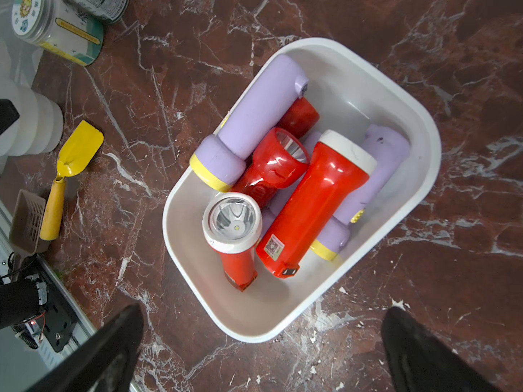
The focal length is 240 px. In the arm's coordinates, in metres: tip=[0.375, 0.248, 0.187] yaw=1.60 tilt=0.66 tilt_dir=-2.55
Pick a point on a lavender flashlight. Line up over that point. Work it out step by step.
Lavender flashlight: at (216, 161)
Spot straight below the gripper: (318, 250)
Offset right in the picture ≈ -0.078 m
Offset up in the picture ≈ 0.071 m
Picture right, in the arm's axes = (cos(yaw), sin(yaw)) = (cos(1.60), sin(1.60)) = (-0.029, 1.000)
Picture up, in the arm's axes = (-sin(yaw), cos(yaw)) = (-1.000, -0.029)
Move = offset right * picture right + offset up * picture up = -0.078 * (-0.029, 1.000) + 0.071 * (-1.000, -0.029) = (-0.069, -0.080) m
Goal = tip + move = (0.375, 0.248) + (-0.069, -0.080) = (0.306, 0.168) m
Length of the move = sqrt((-0.069)^2 + (-0.080)^2) = 0.106 m
Lined up already (within 0.02 m)? 0.106 >= 0.02, so no
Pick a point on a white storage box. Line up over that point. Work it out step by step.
White storage box: at (355, 97)
Spot straight below the gripper: (318, 250)
Offset right in the picture ≈ 0.033 m
Offset up in the picture ≈ 0.136 m
Picture right, in the arm's axes = (cos(yaw), sin(yaw)) = (cos(1.60), sin(1.60)) = (-0.029, 1.000)
Picture up, in the arm's axes = (-sin(yaw), cos(yaw)) = (-1.000, -0.029)
Move = offset right * picture right + offset up * picture up = 0.033 * (-0.029, 1.000) + 0.136 * (-1.000, -0.029) = (-0.137, 0.029) m
Goal = tip + move = (0.375, 0.248) + (-0.137, 0.029) = (0.238, 0.277) m
Length of the move = sqrt((-0.137)^2 + 0.029^2) = 0.140 m
Lined up already (within 0.02 m)? 0.140 >= 0.02, so no
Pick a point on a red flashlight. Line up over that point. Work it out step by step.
Red flashlight: at (341, 169)
Spot straight below the gripper: (318, 250)
Offset right in the picture ≈ 0.023 m
Offset up in the picture ≈ 0.063 m
Picture right, in the arm's axes = (cos(yaw), sin(yaw)) = (cos(1.60), sin(1.60)) = (-0.029, 1.000)
Picture up, in the arm's axes = (-sin(yaw), cos(yaw)) = (-1.000, -0.029)
Move = offset right * picture right + offset up * picture up = 0.023 * (-0.029, 1.000) + 0.063 * (-1.000, -0.029) = (-0.064, 0.021) m
Goal = tip + move = (0.375, 0.248) + (-0.064, 0.021) = (0.311, 0.269) m
Length of the move = sqrt((-0.064)^2 + 0.021^2) = 0.067 m
Lined up already (within 0.02 m)? 0.067 >= 0.02, so no
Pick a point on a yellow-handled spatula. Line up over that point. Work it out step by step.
Yellow-handled spatula: at (82, 145)
Spot straight below the gripper: (318, 250)
Offset right in the picture ≈ -0.379 m
Offset up in the picture ≈ 0.120 m
Picture right, in the arm's axes = (cos(yaw), sin(yaw)) = (cos(1.60), sin(1.60)) = (-0.029, 1.000)
Picture up, in the arm's axes = (-sin(yaw), cos(yaw)) = (-1.000, -0.029)
Move = offset right * picture right + offset up * picture up = -0.379 * (-0.029, 1.000) + 0.120 * (-1.000, -0.029) = (-0.109, -0.382) m
Goal = tip + move = (0.375, 0.248) + (-0.109, -0.382) = (0.266, -0.134) m
Length of the move = sqrt((-0.109)^2 + (-0.382)^2) = 0.397 m
Lined up already (within 0.02 m)? 0.397 >= 0.02, so no
